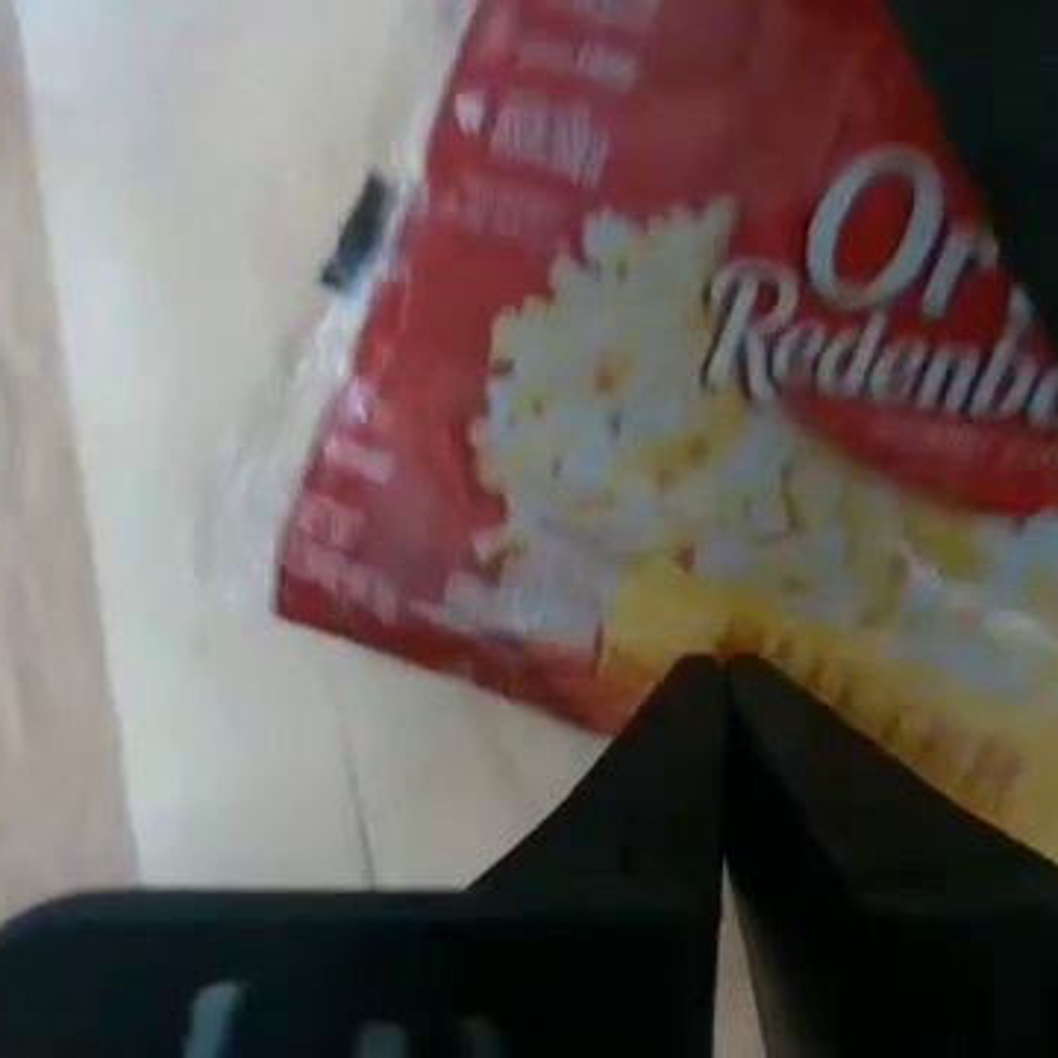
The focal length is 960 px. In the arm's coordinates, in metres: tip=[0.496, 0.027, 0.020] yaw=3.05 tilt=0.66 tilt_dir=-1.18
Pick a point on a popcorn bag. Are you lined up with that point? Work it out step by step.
Popcorn bag: at (680, 427)
Where the gripper would land if lowered straight down: (751, 706)
Gap right in the image ≈ -0.003 m
Gap up in the image ≈ 0.030 m
Image right, in the arm's axes = (cos(yaw), sin(yaw)) = (cos(3.05), sin(3.05)) = (-0.996, 0.091)
Image up, in the arm's axes = (-sin(yaw), cos(yaw)) = (-0.091, -0.996)
Move = gap right × image right + gap up × image up = -0.003 × (-0.996, 0.091) + 0.030 × (-0.091, -0.996) = (0.000, -0.030) m
Target = tip + move = (0.496, 0.027) + (0.000, -0.030) = (0.496, -0.003) m
Distance to move = √(0.000² + (-0.030)²) = 0.030 m
Lined up (within 0.02 m)? 0.030 ≥ 0.02, so no
